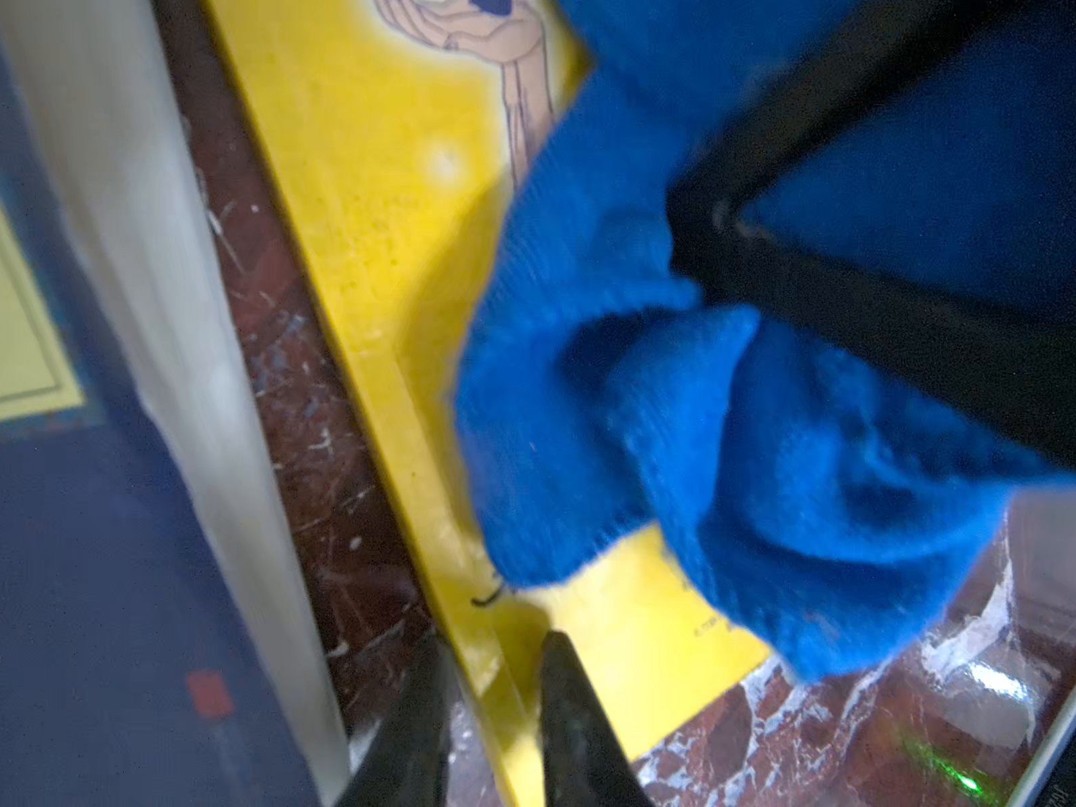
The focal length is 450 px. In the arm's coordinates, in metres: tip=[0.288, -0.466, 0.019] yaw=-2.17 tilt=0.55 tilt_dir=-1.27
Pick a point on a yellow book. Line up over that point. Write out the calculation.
Yellow book: pixel (405, 99)
Where the gripper would land: (494, 655)
Gap right in the image ~ -0.018 m
Gap up in the image ~ 0.100 m
Image right, in the arm's axes = (cos(yaw), sin(yaw)) = (cos(-2.17), sin(-2.17)) = (-0.564, -0.826)
Image up, in the arm's axes = (-sin(yaw), cos(yaw)) = (0.826, -0.564)
Move = gap right * image right + gap up * image up = -0.018 * (-0.564, -0.826) + 0.100 * (0.826, -0.564) = (0.093, -0.042) m
New position = tip + move = (0.288, -0.466) + (0.093, -0.042) = (0.381, -0.508) m
Length of the move = sqrt(0.093**2 + (-0.042)**2) = 0.102 m
Lined up before the move (within 0.02 m)? 0.102 >= 0.02, so no
